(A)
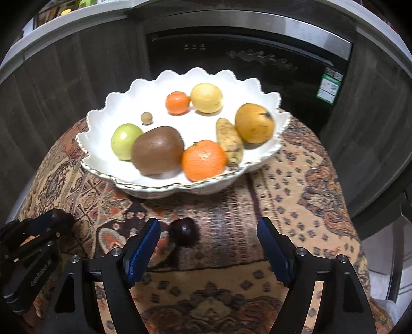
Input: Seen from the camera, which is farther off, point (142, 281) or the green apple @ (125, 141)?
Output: the green apple @ (125, 141)
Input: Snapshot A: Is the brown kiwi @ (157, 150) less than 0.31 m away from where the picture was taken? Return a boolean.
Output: true
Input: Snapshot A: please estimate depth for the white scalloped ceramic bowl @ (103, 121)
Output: 0.201 m
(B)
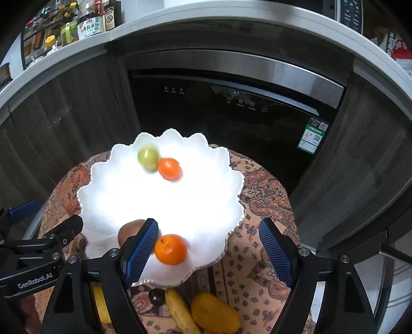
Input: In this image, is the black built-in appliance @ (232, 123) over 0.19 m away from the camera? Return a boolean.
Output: true
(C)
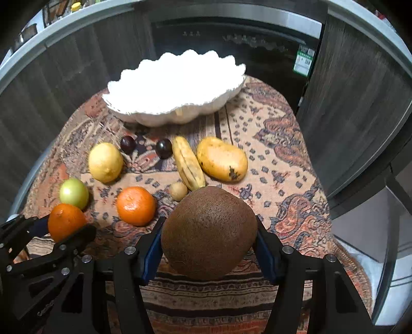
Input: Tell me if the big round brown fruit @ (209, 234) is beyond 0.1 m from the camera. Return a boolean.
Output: false
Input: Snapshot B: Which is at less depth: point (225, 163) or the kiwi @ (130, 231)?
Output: the kiwi @ (130, 231)
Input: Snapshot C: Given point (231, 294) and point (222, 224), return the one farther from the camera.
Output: point (231, 294)
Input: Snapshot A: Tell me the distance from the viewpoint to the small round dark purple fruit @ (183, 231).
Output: 0.132 m
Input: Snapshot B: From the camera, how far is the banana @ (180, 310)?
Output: 0.152 m
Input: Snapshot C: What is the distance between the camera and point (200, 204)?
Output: 0.088 m
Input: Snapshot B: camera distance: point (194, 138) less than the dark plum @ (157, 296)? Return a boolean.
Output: false
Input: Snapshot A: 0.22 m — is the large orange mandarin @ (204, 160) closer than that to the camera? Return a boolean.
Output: true
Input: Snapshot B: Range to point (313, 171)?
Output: 0.343 m
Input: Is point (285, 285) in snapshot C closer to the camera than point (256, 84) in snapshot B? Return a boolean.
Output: true
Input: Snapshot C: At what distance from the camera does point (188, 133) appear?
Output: 0.254 m
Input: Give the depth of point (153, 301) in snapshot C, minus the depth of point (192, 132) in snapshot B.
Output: -0.350 m
